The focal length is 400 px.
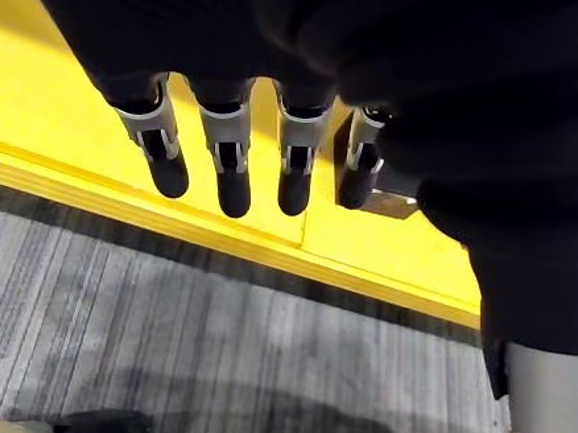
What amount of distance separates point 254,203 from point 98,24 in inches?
15.75

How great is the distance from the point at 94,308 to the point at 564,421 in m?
0.587

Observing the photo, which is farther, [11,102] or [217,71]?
[11,102]

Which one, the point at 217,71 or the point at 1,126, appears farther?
the point at 1,126

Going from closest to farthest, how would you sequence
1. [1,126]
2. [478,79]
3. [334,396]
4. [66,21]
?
[478,79]
[66,21]
[1,126]
[334,396]

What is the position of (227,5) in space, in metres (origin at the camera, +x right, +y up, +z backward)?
(-0.010, 0.035, -0.072)

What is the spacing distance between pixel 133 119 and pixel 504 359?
0.128 meters

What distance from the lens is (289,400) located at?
23.17 inches

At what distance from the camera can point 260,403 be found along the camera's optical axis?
57.2cm

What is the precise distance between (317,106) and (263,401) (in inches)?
21.70

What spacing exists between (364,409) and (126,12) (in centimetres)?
67.4

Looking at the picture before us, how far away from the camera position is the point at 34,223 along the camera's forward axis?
575 millimetres

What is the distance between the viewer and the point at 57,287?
54.9cm

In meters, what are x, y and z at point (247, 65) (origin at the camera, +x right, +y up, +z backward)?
(-0.009, 0.032, -0.089)

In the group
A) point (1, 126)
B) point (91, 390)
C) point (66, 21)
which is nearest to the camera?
point (66, 21)

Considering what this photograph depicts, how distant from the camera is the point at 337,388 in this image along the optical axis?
0.624m

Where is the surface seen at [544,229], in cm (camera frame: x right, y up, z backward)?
(3.5, -0.2, -5.3)

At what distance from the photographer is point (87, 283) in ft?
1.850

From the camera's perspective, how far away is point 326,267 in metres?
0.482

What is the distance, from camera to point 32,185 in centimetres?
43.3

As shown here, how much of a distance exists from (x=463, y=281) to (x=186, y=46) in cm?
54.4

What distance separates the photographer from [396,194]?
49.2 cm

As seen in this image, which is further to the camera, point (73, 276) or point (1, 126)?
point (73, 276)
